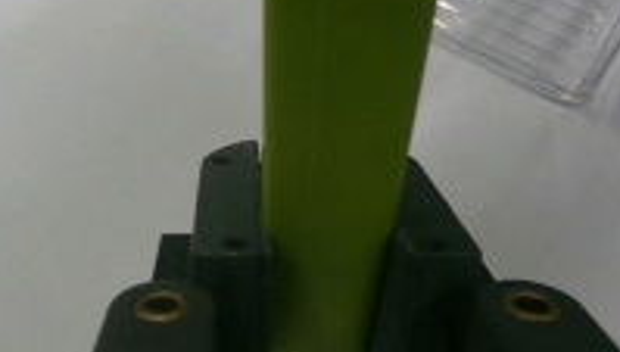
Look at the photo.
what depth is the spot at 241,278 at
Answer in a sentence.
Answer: The depth is 77mm.
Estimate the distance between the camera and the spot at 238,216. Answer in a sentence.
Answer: The spot at 238,216 sits about 84mm away.
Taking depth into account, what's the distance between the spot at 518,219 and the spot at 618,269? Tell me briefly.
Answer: Around 29mm.
